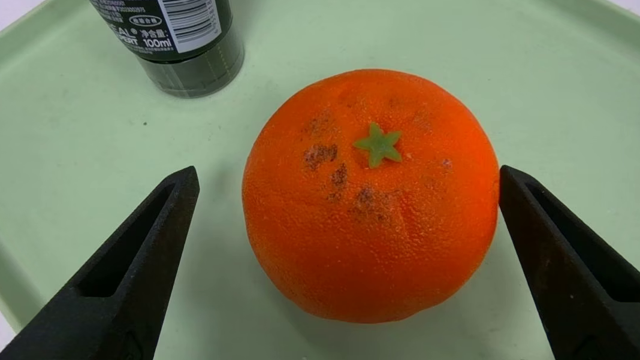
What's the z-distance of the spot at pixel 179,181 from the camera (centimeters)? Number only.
10.9

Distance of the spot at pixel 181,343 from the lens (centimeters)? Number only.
14.3

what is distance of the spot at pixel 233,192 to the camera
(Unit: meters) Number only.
0.167

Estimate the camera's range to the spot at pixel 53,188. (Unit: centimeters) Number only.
17.1

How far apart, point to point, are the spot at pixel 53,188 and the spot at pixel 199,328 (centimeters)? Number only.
9.4

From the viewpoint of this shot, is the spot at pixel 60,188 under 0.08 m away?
No

